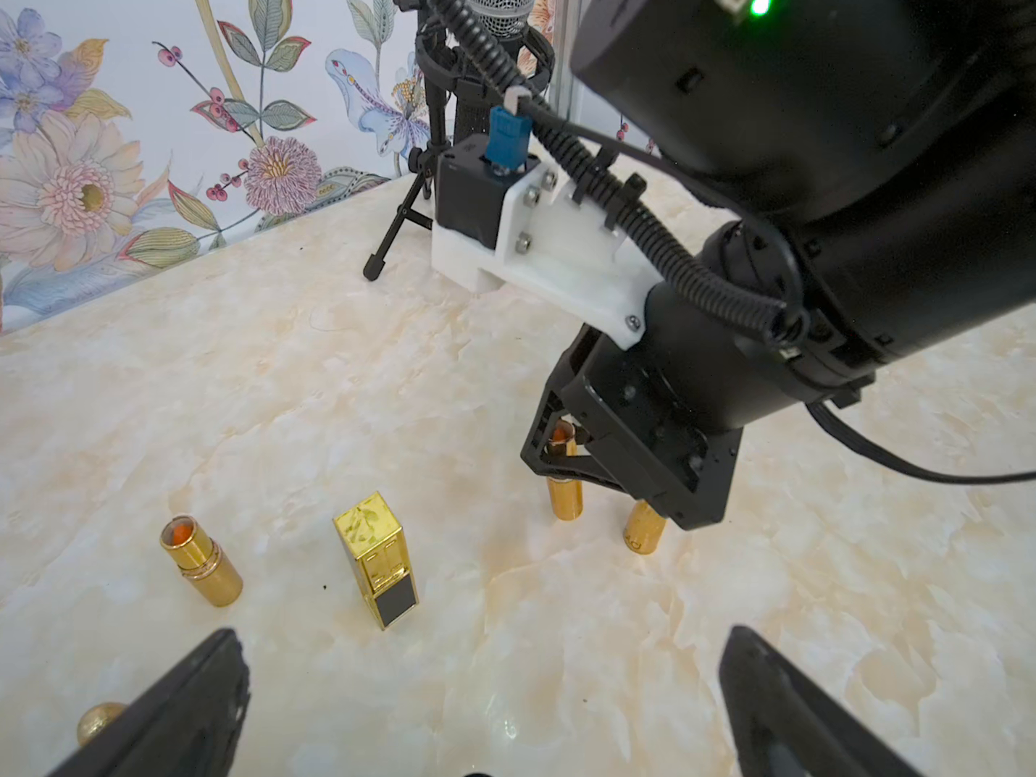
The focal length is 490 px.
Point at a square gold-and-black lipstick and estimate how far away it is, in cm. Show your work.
Pixel: (377, 560)
Edges: (354, 570), (407, 550)
Apparent span = √((407 - 354)² + (570 - 550)²) = 57 px
Physical span ≈ 2.5 cm
Depth = focal length × physical span / apparent span = 490 × 2.5 / 57 = 21.5 cm
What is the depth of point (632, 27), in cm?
8.1
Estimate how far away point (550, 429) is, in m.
0.210
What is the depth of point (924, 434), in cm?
34.0
